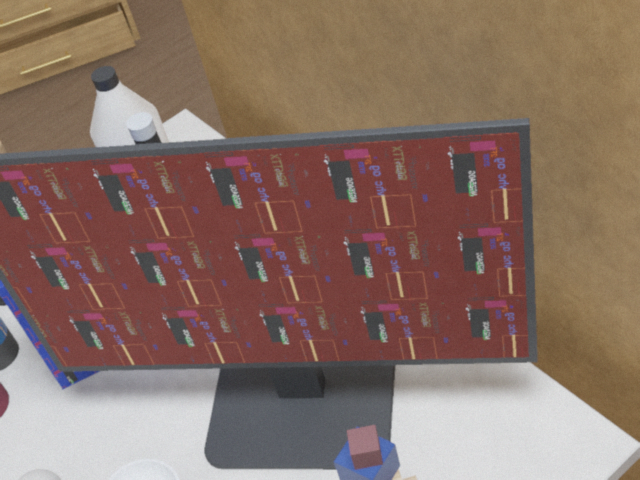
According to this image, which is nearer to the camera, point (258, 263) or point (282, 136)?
point (282, 136)

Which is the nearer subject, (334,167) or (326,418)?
(334,167)

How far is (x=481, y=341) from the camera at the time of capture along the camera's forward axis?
1050 mm

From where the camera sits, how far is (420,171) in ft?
2.863

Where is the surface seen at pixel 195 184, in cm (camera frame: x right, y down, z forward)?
(-11.5, -5.1, 91.4)

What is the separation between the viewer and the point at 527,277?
0.966 m

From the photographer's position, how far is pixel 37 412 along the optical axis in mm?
1257

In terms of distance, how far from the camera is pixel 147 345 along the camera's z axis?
111.9 centimetres

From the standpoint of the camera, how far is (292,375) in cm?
115.3

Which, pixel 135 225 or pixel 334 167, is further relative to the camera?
pixel 135 225

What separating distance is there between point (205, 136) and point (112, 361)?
0.515m

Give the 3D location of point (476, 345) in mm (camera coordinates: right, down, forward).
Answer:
(166, 112, 1056)

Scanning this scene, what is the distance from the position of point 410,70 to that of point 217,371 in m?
0.445

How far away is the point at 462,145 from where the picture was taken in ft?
2.771

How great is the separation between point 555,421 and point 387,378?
0.200 meters

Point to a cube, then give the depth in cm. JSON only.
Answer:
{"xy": [364, 447], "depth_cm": 92.5}

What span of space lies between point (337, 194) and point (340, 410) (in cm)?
35.6

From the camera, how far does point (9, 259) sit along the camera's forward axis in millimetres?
1026
